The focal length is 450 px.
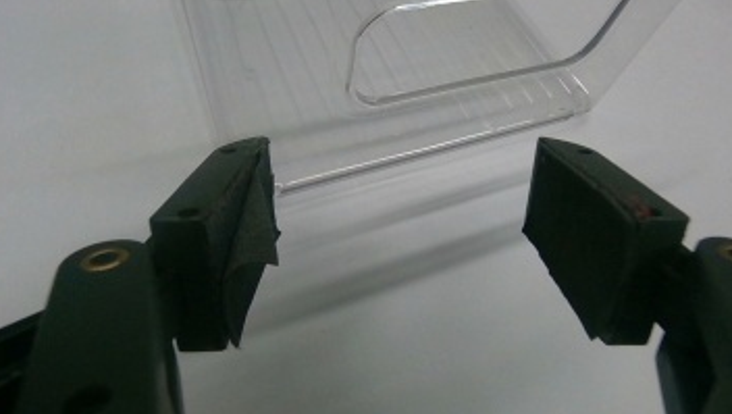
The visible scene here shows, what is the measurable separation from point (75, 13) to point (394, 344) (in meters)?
0.178

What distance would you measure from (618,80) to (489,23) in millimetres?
67

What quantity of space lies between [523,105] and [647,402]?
0.118 m

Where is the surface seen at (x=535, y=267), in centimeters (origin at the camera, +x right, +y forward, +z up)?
(5.8, 15.4, -2.1)

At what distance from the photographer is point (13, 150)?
0.490 feet

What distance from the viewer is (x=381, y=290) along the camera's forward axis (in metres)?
0.143

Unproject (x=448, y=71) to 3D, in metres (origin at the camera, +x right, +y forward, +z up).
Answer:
(0.036, 0.193, 0.058)

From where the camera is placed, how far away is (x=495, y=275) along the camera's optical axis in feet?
0.493

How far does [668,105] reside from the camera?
203mm

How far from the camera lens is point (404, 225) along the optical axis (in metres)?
0.155

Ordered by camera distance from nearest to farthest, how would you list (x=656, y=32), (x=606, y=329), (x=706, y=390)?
(x=706, y=390), (x=606, y=329), (x=656, y=32)

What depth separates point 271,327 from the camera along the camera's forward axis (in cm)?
13.3

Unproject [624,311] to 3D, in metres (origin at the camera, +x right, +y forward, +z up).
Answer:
(0.047, 0.081, -0.019)

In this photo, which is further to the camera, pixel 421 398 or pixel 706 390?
pixel 421 398

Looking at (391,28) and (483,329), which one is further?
(391,28)

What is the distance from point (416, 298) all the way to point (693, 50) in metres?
0.207

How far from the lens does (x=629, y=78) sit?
0.209 metres

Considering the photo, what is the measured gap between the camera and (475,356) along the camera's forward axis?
136 mm

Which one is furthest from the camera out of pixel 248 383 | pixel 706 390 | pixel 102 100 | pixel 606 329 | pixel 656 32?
pixel 656 32

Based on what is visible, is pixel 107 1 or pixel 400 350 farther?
pixel 107 1

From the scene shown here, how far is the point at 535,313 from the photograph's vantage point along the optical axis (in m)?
0.146

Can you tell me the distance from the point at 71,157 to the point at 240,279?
0.102 meters

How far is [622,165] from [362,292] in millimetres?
121
